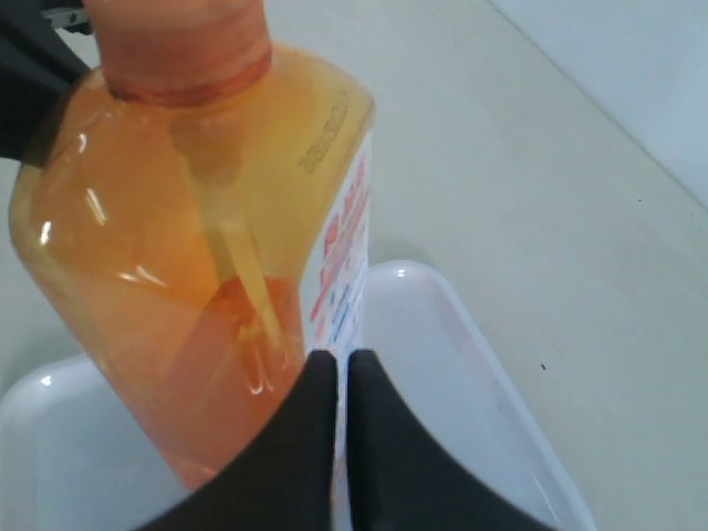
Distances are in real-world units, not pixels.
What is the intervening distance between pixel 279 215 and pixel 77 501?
227 millimetres

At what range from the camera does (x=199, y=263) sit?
12.1 cm

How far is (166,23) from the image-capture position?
0.10 m

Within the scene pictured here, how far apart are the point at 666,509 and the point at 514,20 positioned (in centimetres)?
48.1

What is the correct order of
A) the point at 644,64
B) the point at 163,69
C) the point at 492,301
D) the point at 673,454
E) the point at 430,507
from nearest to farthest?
the point at 430,507
the point at 163,69
the point at 673,454
the point at 492,301
the point at 644,64

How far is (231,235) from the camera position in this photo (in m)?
0.12

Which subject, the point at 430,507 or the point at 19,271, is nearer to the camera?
the point at 430,507

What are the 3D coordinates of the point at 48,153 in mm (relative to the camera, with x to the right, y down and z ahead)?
(-72, -21, 130)

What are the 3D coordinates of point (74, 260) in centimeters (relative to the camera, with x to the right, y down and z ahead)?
(-6.3, 0.4, 12.5)

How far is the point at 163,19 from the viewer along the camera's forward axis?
0.10 m

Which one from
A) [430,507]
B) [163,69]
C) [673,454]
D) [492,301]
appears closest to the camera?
[430,507]

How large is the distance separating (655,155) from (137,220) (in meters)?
0.44

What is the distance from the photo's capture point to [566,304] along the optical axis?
0.35m

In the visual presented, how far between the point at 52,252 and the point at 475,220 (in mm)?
315

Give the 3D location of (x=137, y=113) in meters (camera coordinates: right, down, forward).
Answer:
(-0.047, -0.028, 0.120)

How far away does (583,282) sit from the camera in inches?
14.32

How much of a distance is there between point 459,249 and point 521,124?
0.16 metres

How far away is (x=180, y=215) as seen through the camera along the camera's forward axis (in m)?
0.12

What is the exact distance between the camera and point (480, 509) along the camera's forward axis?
0.214ft

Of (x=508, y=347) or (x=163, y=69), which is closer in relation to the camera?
(x=163, y=69)

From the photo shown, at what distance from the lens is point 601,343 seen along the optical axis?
334 millimetres

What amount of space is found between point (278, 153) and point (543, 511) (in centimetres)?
23.9

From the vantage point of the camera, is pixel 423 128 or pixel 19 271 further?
pixel 423 128
